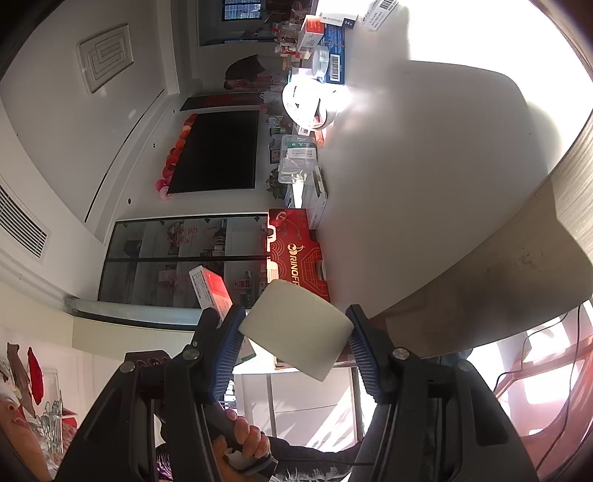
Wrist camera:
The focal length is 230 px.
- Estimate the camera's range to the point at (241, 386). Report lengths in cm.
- 128.0 cm
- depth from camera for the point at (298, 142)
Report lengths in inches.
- 15.2 in
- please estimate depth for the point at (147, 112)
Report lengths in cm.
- 246.6 cm
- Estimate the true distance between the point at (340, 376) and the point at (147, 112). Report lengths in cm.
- 408.1 cm
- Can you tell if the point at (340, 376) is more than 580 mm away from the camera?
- yes
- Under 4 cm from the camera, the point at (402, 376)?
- no
